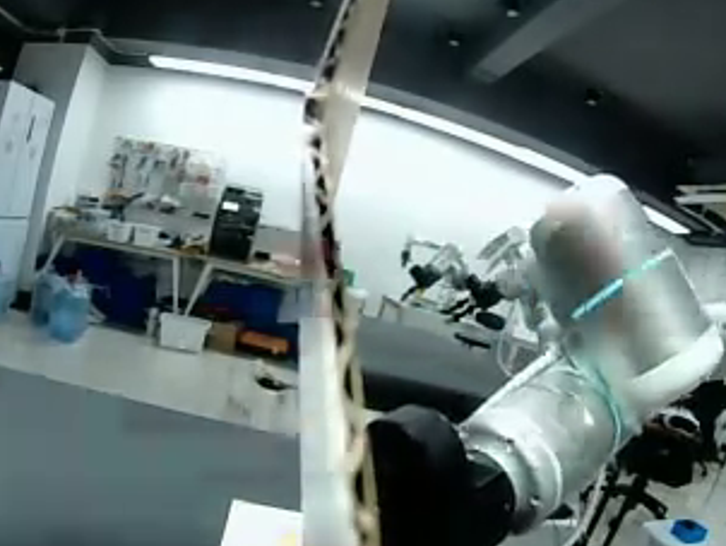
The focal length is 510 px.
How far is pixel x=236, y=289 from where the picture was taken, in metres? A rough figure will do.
It's 4.41 metres away.
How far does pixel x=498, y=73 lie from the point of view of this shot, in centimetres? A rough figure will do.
Estimated at 424 centimetres.
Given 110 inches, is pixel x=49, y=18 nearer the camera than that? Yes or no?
No.
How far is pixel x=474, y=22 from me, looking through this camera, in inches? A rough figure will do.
157 inches from the camera.
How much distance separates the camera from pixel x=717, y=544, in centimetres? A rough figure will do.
Approximately 248 centimetres.
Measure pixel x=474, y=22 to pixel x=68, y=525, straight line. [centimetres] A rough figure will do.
My estimate is 455 centimetres.
